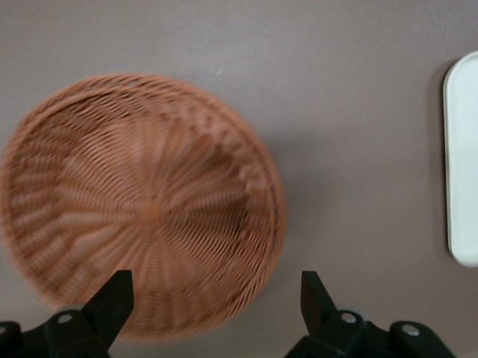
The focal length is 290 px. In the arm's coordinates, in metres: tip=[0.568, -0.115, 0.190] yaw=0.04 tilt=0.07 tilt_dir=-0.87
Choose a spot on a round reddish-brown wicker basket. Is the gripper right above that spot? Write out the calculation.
Round reddish-brown wicker basket: pixel (131, 171)
Spot straight below the gripper: (222, 194)
Gap right in the picture: about -0.101 m
Gap up in the picture: about 0.029 m
Picture right, in the arm's axes = (cos(yaw), sin(yaw)) = (cos(0.04), sin(0.04)) = (0.999, 0.040)
Picture up, in the arm's axes = (-sin(yaw), cos(yaw)) = (-0.040, 0.999)
Move = gap right * picture right + gap up * picture up = -0.101 * (0.999, 0.040) + 0.029 * (-0.040, 0.999) = (-0.102, 0.025) m
Target = tip + move = (0.568, -0.115) + (-0.102, 0.025) = (0.466, -0.090) m
Length of the move = sqrt((-0.102)^2 + 0.025^2) = 0.105 m
Lined up (within 0.02 m)? 0.105 >= 0.02, so no
